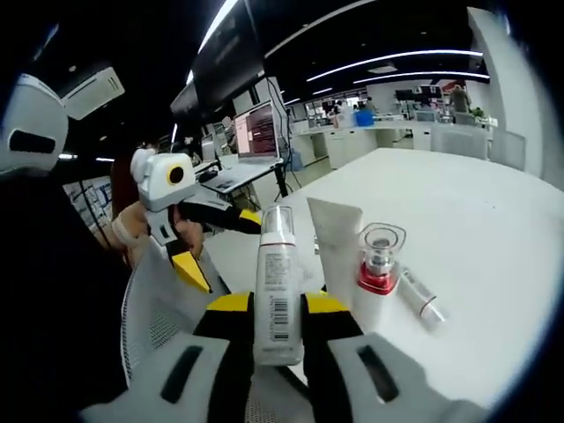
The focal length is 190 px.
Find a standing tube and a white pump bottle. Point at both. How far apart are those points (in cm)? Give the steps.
Standing tube: pixel (337, 247), depth ≈ 16.7 cm
White pump bottle: pixel (278, 286), depth ≈ 10.9 cm
Offset in the image plane ≈ 5.6 cm
Depth offset = 16.7 − 10.9 = 5.8 cm
Distance = √(offset in the image plane² + depth offset²) = √(5.6² + 5.8²) = 8.1 cm
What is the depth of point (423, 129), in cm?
151.7
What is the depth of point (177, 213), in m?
0.230
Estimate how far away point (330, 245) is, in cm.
17.4
